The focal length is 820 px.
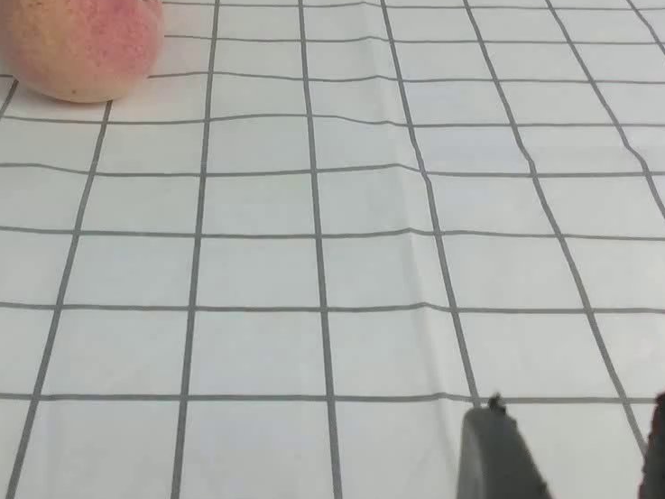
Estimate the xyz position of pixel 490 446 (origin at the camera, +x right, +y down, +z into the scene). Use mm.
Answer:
(19, 23, 99)

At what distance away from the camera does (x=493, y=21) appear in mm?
458

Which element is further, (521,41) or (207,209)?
(521,41)

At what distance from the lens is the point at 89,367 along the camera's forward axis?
0.27 metres

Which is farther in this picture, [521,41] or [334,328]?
[521,41]

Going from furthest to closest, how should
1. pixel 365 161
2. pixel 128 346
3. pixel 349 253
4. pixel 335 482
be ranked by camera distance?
pixel 365 161, pixel 349 253, pixel 128 346, pixel 335 482

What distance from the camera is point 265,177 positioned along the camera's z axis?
13.70 inches

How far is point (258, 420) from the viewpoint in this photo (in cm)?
25.7

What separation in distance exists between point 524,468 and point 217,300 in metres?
0.21

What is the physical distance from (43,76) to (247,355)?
6.58 inches

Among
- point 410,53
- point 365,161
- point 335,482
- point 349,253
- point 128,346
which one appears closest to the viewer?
point 335,482

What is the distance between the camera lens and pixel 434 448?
255mm

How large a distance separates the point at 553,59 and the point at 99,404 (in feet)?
0.96

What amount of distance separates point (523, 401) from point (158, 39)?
0.22 metres

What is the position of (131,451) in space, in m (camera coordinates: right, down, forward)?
(-0.062, 0.062, 0.246)

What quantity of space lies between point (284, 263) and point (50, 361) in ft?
0.31

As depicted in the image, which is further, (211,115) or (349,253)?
(211,115)

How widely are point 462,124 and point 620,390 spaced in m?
0.15

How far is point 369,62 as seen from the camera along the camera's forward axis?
421 mm

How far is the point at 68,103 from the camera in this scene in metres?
0.38

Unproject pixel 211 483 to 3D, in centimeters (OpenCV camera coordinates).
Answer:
(-3.6, 7.0, 24.0)

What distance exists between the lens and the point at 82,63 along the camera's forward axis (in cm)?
34.6

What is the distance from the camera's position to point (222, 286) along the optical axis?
29.9 cm
